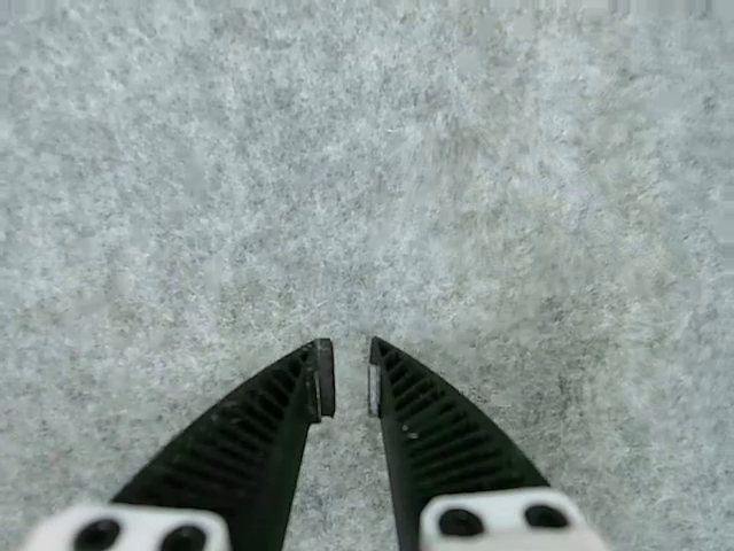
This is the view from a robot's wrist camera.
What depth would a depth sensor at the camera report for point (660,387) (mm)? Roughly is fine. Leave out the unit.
170
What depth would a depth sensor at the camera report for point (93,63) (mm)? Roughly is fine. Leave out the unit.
146
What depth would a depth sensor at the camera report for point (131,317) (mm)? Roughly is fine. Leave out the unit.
157
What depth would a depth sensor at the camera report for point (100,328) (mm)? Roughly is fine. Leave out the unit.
157
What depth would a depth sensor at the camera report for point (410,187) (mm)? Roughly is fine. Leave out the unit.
156
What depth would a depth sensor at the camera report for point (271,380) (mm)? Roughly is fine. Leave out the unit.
114
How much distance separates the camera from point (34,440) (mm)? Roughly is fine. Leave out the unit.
161
